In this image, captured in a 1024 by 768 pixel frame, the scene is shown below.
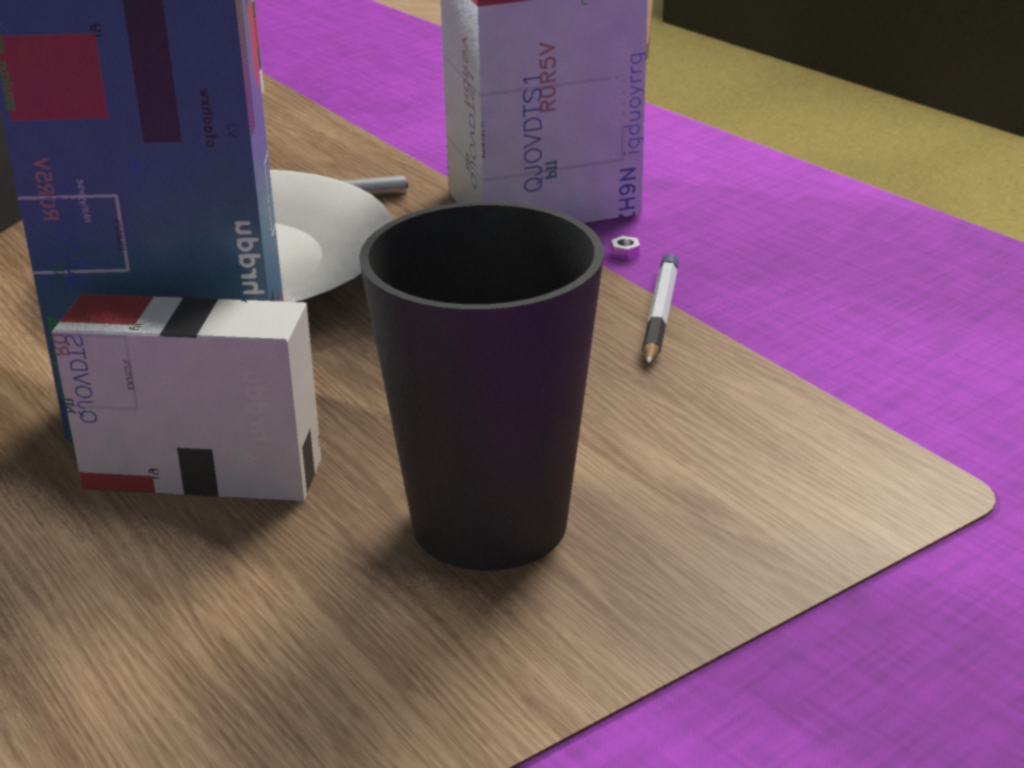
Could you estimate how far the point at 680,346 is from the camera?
68.0 cm

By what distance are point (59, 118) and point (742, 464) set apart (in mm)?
286

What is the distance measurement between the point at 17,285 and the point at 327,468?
0.763 ft

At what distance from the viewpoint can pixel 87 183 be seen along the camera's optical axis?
1.852ft

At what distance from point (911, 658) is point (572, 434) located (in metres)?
0.134

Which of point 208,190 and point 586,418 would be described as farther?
point 586,418

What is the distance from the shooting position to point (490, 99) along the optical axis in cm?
74.1

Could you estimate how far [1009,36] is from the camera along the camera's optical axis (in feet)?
8.546

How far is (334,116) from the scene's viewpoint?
92.9cm

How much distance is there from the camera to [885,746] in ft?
1.538

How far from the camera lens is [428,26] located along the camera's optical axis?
1.081m

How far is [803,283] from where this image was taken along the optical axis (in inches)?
28.88

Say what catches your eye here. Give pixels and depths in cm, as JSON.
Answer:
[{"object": "box", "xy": [190, 395], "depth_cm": 56.3}, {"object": "nut", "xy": [625, 248], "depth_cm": 75.4}]

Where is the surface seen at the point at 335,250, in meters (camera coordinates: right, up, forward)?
(-0.087, 0.065, 0.753)

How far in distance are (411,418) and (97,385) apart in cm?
13.0

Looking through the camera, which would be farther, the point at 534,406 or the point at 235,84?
the point at 235,84

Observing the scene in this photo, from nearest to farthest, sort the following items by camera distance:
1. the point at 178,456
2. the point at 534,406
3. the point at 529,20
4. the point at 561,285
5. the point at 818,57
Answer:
the point at 534,406
the point at 561,285
the point at 178,456
the point at 529,20
the point at 818,57

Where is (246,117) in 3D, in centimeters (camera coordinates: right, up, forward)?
(-9.6, 9.6, 55.3)
